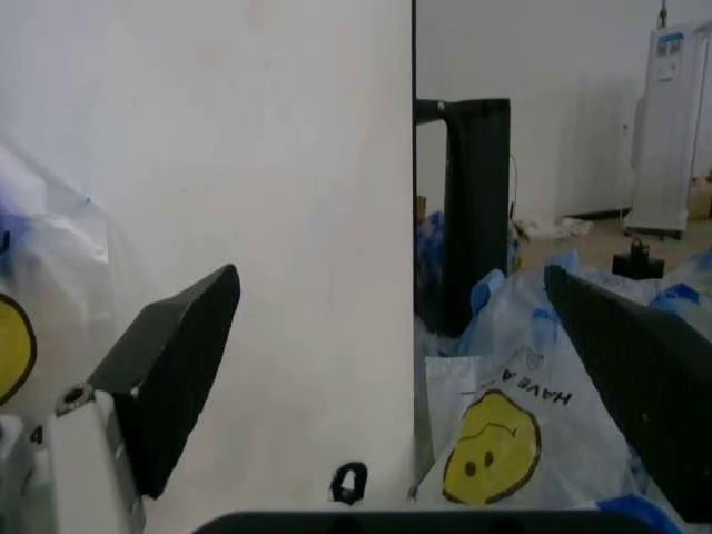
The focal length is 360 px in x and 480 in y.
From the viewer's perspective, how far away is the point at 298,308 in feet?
1.742

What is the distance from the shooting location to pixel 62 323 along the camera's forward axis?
0.433 m

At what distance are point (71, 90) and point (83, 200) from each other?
9.2 cm

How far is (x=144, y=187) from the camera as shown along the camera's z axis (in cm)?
43.8

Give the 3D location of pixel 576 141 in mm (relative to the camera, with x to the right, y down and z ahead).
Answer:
(1829, -787, 2936)

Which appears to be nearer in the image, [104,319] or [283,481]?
[104,319]

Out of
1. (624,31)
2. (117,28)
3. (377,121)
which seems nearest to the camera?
(117,28)

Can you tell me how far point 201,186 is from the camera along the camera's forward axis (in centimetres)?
45.9

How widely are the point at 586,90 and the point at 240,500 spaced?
338.6cm

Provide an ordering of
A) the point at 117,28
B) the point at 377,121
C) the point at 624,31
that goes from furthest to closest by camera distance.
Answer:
the point at 624,31 → the point at 377,121 → the point at 117,28

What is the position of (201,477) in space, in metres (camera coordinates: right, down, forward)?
(-0.226, 0.233, 0.535)

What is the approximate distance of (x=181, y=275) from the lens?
1.542 feet

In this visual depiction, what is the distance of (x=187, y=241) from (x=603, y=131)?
137.19 inches

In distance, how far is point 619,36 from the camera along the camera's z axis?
9.436ft

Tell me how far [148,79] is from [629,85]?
367.7 cm

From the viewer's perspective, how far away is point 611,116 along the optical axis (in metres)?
2.955

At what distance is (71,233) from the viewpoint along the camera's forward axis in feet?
1.387

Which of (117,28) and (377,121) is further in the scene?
(377,121)

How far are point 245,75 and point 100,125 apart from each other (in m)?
0.172

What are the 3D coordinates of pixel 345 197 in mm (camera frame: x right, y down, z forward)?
(-12, -79, 525)

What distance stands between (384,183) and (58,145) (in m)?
0.405

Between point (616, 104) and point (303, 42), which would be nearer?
point (303, 42)

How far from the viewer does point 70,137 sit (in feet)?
1.333
